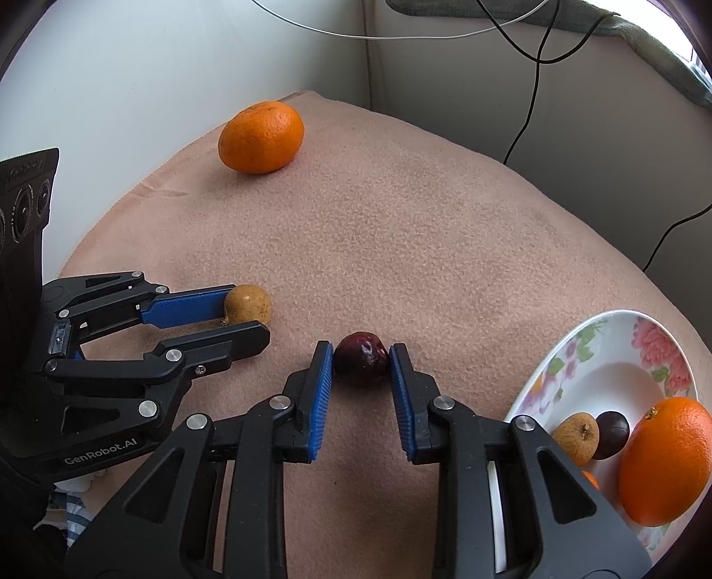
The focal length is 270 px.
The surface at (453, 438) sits 2.5 inches from the camera.
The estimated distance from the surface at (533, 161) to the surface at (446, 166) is 7.1 inches.
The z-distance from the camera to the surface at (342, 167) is 8.0 inches.
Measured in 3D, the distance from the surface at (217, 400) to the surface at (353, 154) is 8.0 inches.
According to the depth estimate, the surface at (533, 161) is 10.6 inches from the camera.
